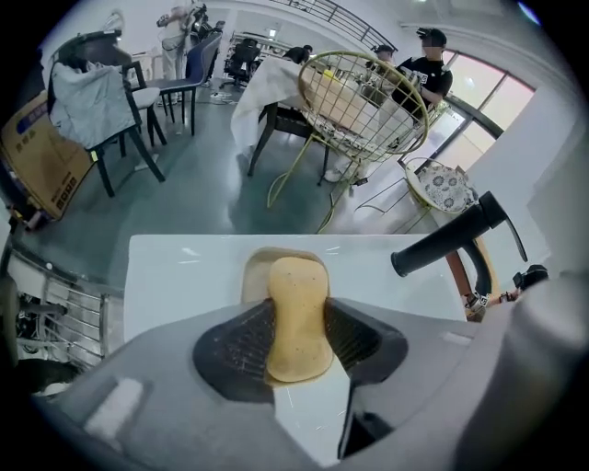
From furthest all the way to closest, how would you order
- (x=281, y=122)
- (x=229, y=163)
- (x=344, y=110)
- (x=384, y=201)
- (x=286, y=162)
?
1. (x=384, y=201)
2. (x=286, y=162)
3. (x=229, y=163)
4. (x=281, y=122)
5. (x=344, y=110)

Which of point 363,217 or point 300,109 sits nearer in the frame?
point 300,109

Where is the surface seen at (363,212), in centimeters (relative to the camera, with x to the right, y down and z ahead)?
(60.7, -18.2, 119.9)

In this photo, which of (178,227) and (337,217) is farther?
(337,217)

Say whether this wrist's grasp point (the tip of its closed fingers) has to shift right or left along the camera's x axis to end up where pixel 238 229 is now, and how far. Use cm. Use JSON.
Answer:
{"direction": "left", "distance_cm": 31.0}

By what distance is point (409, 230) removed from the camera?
143.5 centimetres

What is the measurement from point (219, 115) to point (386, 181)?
2.311m

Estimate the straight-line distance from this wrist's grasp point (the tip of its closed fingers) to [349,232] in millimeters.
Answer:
995

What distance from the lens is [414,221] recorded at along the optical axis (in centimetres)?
163.0

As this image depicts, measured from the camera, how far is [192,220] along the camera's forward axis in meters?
0.630

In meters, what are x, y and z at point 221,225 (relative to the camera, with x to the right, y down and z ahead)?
(-0.392, -0.036, 0.672)

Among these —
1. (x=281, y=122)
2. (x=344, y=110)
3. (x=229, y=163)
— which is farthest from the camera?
(x=229, y=163)

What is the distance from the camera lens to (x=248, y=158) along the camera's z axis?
0.943 meters

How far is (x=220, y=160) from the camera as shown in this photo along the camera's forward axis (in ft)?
2.800

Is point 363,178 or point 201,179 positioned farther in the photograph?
point 363,178

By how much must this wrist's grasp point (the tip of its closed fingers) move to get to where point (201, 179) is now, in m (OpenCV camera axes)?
(-0.606, -0.385, 0.631)

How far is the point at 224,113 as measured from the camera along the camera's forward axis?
1151 mm

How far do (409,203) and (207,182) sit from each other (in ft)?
8.380

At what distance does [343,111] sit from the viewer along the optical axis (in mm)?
510

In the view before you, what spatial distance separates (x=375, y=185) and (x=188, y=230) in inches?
75.84

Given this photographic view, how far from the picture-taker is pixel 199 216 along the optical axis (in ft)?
2.131

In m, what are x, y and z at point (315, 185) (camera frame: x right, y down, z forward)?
(0.147, -0.380, 1.074)

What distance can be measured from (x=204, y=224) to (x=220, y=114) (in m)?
1.377

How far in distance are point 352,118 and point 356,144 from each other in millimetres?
253

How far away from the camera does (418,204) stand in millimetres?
2025

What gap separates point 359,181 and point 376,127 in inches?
26.51
